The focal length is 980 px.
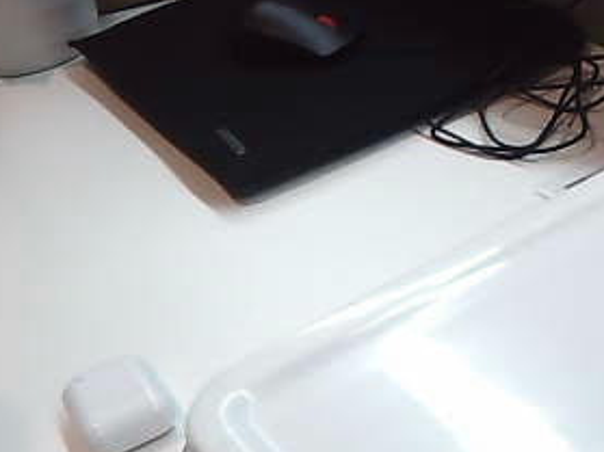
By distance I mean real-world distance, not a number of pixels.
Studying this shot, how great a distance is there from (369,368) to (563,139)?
0.430 metres

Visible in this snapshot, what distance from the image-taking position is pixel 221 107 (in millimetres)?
691

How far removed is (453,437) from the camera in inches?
7.25

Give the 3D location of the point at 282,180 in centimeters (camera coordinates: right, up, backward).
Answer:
(-1.2, 2.8, -61.9)

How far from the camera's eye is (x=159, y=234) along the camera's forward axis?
1.992 feet

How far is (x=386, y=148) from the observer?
64.3 cm

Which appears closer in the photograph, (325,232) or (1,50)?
(325,232)

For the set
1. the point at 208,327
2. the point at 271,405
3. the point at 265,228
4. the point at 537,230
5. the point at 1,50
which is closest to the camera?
the point at 271,405

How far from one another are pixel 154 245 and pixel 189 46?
0.834 feet

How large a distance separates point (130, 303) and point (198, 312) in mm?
45

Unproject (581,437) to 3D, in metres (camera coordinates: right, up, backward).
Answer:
(0.052, -0.039, -0.177)

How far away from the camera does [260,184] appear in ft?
2.013

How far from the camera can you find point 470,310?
0.712 feet

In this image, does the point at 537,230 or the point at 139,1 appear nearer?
the point at 537,230

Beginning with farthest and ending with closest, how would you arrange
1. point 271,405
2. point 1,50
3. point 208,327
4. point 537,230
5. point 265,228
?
point 1,50
point 265,228
point 208,327
point 537,230
point 271,405

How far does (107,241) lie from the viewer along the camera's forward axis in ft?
2.019

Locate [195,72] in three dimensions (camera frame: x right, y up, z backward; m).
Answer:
(-0.078, 0.112, -0.755)

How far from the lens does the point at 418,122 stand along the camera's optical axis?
0.647m

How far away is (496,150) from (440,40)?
13.8 cm

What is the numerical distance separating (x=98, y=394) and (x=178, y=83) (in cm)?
34.4

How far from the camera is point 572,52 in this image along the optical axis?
67.8 centimetres

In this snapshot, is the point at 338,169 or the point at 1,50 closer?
the point at 338,169

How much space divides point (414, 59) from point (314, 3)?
0.534ft
